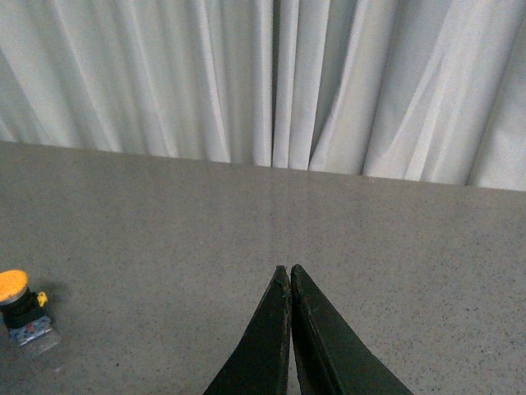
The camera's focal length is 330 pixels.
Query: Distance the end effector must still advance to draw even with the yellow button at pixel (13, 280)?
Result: 15cm
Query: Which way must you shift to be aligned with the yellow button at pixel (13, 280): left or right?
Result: left
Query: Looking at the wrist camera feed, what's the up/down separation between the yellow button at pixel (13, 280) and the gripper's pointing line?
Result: down by 15cm
